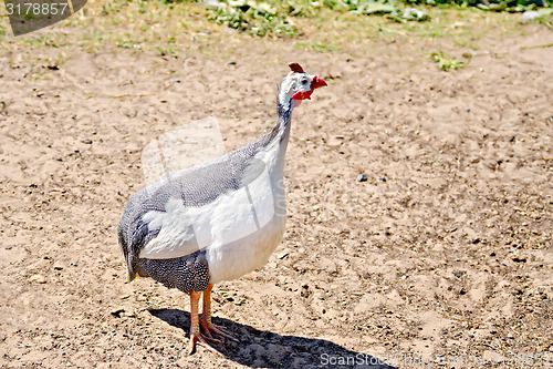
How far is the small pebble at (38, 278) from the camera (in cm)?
428.1
